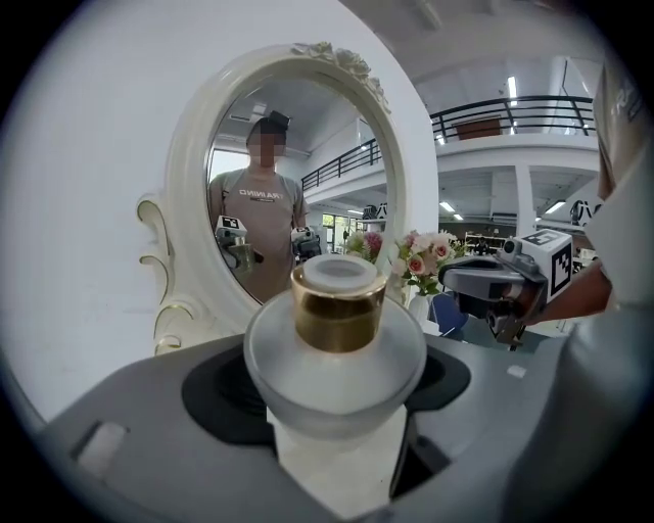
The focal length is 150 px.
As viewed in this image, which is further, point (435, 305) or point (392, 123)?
point (435, 305)

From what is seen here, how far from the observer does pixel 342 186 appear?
4183 millimetres

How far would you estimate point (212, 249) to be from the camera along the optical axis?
16.7 centimetres

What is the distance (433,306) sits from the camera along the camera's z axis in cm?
75.8

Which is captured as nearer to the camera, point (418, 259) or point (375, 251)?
point (418, 259)

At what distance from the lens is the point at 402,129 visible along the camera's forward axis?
38.5cm

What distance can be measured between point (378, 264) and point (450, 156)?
284.5 centimetres

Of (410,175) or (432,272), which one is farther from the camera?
(410,175)

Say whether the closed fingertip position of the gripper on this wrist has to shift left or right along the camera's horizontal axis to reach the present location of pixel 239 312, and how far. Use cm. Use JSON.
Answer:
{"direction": "left", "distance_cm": 13.4}

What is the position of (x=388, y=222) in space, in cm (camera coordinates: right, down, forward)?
(18.4, -11.6, 44.8)

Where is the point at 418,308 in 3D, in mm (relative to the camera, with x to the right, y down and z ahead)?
(261, 143, 401)

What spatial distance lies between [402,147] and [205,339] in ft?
2.003

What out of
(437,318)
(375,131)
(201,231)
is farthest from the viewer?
(437,318)

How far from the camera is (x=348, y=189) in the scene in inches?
158.57

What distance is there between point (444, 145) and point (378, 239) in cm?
285.6

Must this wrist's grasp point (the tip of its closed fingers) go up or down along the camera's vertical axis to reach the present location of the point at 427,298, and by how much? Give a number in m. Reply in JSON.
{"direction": "down", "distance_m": 0.060}

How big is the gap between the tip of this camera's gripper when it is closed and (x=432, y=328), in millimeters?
503

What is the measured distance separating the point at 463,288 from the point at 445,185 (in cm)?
396.7

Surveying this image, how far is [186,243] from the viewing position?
142mm

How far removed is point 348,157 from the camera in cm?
394.6

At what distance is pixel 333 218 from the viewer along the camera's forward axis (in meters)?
5.116

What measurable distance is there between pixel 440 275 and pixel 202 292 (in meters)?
0.301

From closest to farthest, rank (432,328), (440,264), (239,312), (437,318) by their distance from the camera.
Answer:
(239,312) → (440,264) → (432,328) → (437,318)

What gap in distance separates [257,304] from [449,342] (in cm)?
23.7

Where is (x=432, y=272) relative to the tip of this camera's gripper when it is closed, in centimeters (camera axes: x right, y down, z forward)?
(22.9, -2.5, 20.3)

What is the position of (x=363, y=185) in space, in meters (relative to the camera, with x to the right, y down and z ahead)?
(0.870, -1.875, 3.606)

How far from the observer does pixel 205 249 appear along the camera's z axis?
16.0cm
